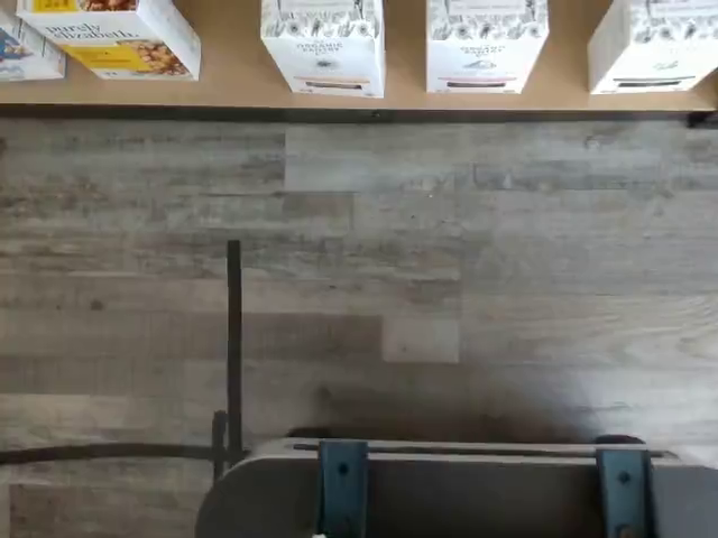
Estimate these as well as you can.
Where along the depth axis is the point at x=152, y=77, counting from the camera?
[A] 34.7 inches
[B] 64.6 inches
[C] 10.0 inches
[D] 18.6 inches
[A]
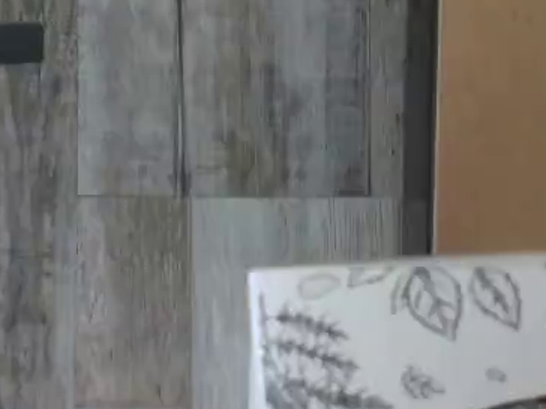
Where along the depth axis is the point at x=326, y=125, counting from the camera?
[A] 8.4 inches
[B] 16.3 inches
[B]
